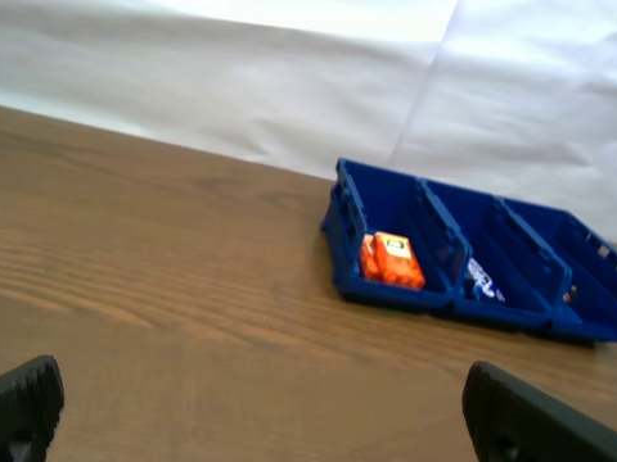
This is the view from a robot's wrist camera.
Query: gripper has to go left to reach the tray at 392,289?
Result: No.
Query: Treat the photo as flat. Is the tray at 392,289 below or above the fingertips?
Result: The tray at 392,289 appears above the fingertips in the photo.
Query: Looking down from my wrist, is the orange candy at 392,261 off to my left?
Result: No.
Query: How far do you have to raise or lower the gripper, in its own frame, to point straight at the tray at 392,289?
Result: It's 13.8 cm down in the gripper's frame.
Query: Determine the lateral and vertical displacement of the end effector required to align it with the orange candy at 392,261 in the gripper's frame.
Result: Move 11.0 cm right and 12.1 cm down.
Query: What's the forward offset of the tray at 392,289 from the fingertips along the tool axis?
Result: 24.7 cm forward.
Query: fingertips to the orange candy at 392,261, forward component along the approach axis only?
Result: Around 26.8 cm to go.
